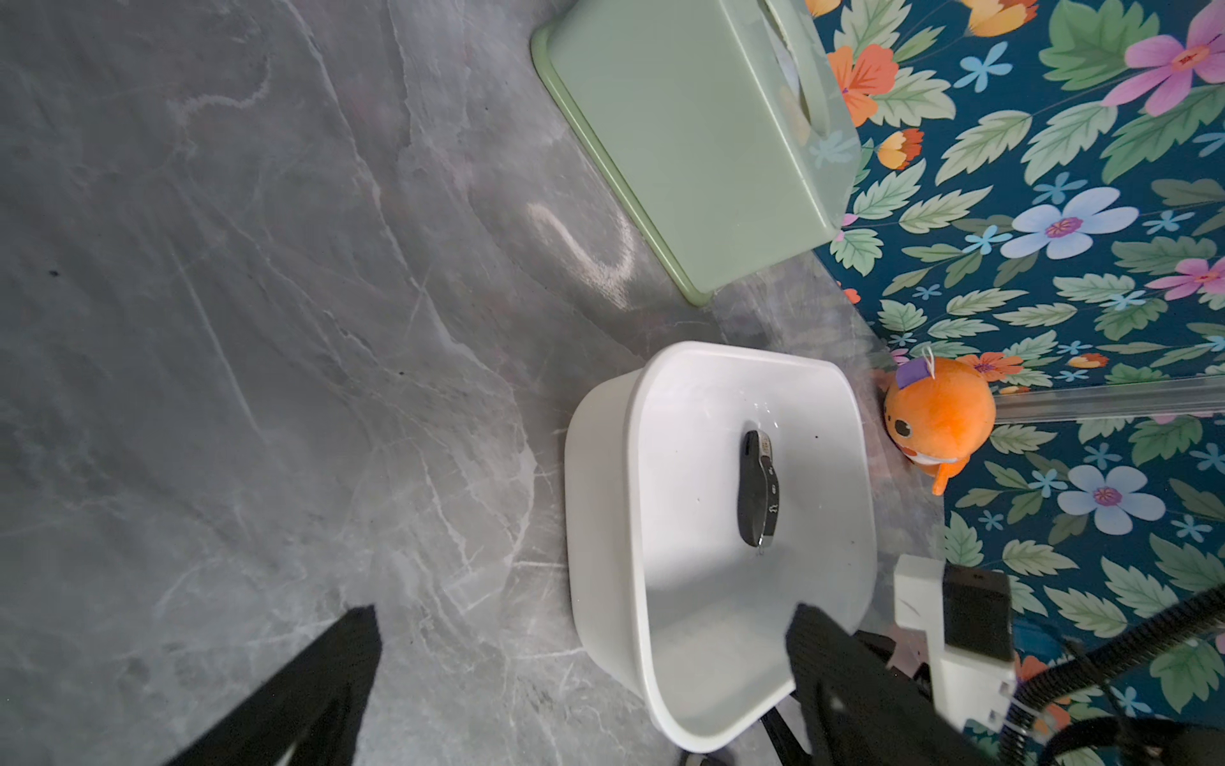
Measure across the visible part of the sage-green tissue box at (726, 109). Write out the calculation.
Actual size: about 15.0 cm
Edge pixels: (601, 171), (826, 60)
Apparent size = sqrt((826 - 601)^2 + (171 - 60)^2) = 251 px
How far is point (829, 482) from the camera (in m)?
0.325
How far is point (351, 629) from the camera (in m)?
0.084
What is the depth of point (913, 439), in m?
0.488
